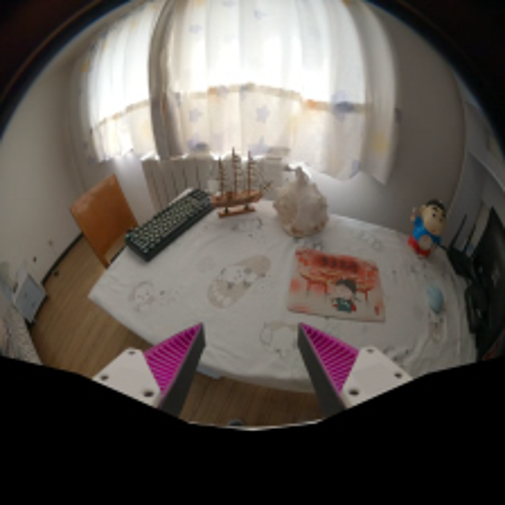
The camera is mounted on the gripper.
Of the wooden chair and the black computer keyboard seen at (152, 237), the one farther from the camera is the wooden chair.
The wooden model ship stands 5.9 inches high.
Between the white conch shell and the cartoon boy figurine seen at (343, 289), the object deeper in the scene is the white conch shell.
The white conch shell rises 5.7 inches from the tabletop.
